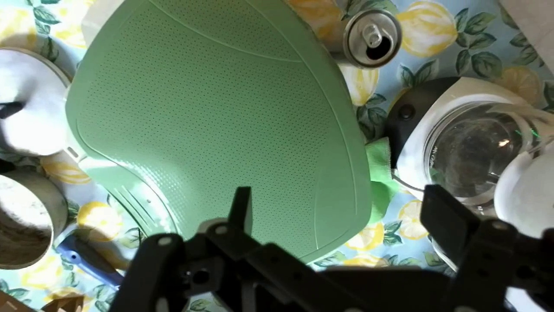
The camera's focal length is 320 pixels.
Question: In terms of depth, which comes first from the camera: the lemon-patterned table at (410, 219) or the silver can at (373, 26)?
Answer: The silver can.

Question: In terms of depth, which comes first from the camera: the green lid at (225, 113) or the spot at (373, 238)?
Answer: The green lid at (225, 113).

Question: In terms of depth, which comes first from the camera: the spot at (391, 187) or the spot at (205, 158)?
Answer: The spot at (205, 158).

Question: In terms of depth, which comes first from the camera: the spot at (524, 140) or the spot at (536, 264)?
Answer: The spot at (536, 264).

